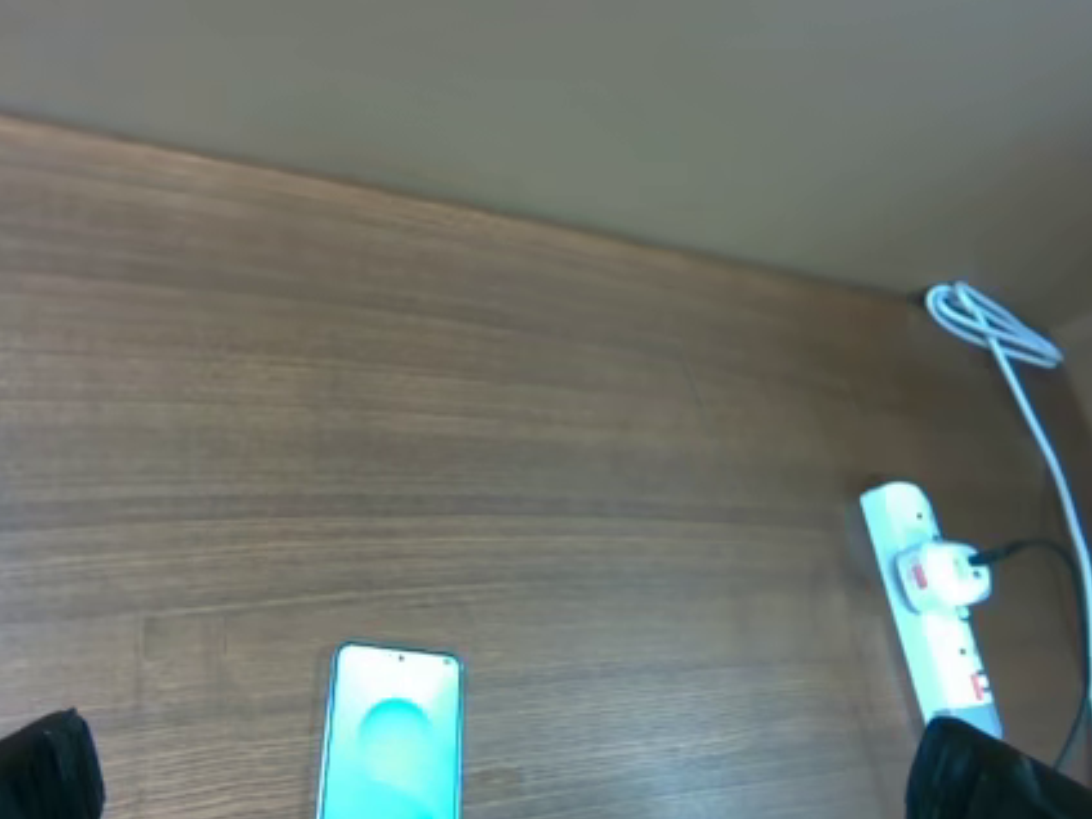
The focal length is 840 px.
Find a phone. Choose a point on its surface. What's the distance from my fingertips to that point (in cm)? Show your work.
Where the fingertips would meet: at (508, 758), depth ≈ 9.5 cm
Phone: at (392, 748), depth ≈ 41.4 cm
Forward = object depth - fingertip depth = 41.4 - 9.5 = 31.9 cm
Right of the fingertips ≈ -6.1 cm
Down from the fingertips ≈ 10.8 cm
Distance = √(forward² + right² + down²) = √(31.9² + (-6.1)² + 10.8²) = 34.2 cm
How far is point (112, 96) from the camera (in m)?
0.460
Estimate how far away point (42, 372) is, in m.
0.413
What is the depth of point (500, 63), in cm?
48.3
